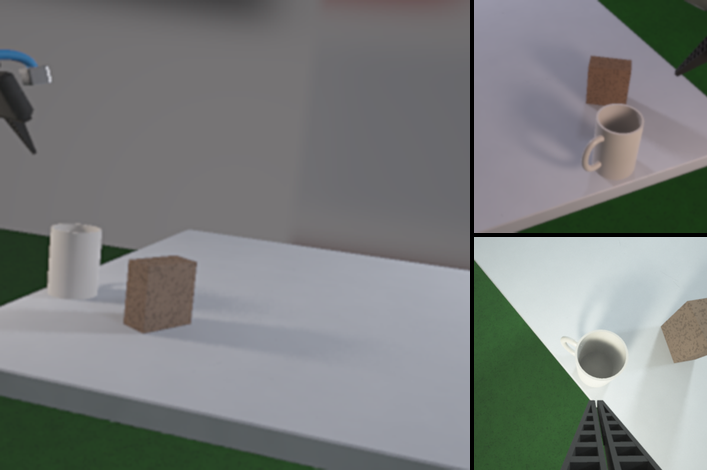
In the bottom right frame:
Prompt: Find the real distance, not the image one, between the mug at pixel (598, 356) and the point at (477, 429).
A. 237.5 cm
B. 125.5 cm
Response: B. 125.5 cm

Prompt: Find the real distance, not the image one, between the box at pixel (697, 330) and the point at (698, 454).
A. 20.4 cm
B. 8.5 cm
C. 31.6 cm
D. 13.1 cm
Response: A. 20.4 cm

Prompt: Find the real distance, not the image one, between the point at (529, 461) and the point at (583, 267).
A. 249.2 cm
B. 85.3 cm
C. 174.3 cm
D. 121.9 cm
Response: D. 121.9 cm

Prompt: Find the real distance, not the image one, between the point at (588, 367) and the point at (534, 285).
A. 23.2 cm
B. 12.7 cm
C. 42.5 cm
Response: A. 23.2 cm

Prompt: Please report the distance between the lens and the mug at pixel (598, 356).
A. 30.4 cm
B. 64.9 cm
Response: A. 30.4 cm

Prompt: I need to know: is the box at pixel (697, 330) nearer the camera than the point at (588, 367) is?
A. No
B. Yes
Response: B. Yes

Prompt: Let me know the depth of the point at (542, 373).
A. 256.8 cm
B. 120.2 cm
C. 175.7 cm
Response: B. 120.2 cm

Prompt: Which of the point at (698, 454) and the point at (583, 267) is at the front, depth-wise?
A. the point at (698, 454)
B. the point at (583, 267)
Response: A. the point at (698, 454)

